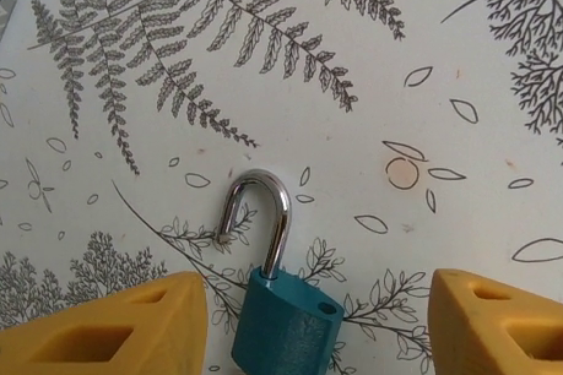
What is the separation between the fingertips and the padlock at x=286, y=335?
It measures 25 mm.

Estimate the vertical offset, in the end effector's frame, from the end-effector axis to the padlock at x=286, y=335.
Shift 22 mm down.

